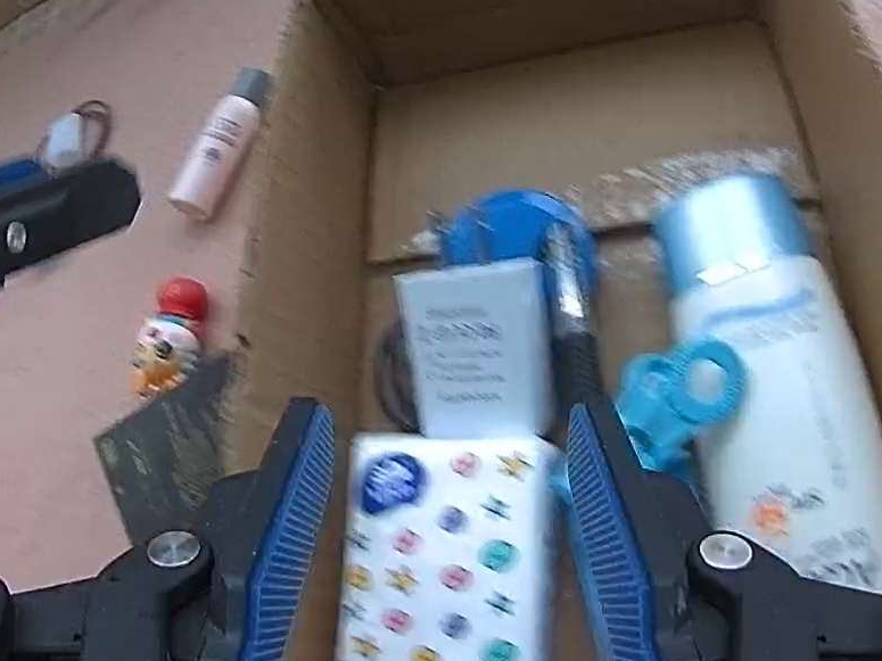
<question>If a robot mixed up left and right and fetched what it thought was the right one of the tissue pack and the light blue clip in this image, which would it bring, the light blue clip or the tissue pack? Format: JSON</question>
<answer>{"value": "the tissue pack"}</answer>
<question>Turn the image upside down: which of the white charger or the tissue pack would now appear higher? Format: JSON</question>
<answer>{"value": "the tissue pack"}</answer>
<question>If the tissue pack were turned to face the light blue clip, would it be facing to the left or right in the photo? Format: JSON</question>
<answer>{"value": "right"}</answer>
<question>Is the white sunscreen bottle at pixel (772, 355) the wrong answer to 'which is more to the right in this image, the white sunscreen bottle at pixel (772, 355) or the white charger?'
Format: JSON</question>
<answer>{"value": "no"}</answer>
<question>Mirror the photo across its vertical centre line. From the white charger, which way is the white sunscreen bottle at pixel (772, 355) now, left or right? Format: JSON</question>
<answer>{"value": "left"}</answer>
